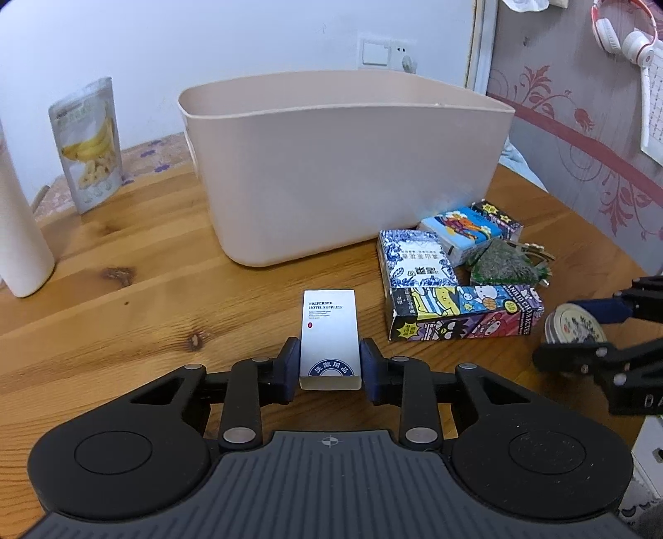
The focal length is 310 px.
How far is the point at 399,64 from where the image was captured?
629 mm

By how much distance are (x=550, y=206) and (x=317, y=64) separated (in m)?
0.53

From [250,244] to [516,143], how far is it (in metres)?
0.86

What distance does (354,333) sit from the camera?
5.90 inches

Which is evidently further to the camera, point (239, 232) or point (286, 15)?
point (286, 15)

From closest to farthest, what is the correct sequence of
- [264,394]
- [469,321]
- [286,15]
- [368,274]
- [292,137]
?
[264,394]
[292,137]
[469,321]
[368,274]
[286,15]

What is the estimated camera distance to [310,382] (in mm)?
136

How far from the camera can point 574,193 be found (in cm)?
60.5

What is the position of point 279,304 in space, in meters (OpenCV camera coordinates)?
(-0.035, 0.022, 0.206)

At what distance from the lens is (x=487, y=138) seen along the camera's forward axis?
8.98 inches

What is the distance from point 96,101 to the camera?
25.8 cm

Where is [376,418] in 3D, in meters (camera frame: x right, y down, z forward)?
(0.024, 0.078, 0.150)

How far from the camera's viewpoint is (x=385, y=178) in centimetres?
20.8

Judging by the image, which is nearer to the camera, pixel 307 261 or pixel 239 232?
pixel 239 232

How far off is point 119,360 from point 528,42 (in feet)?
3.33

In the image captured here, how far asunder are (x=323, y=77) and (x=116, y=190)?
0.31 m

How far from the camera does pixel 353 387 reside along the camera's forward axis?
0.14 m

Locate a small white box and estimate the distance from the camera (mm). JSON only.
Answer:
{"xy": [330, 340], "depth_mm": 147}
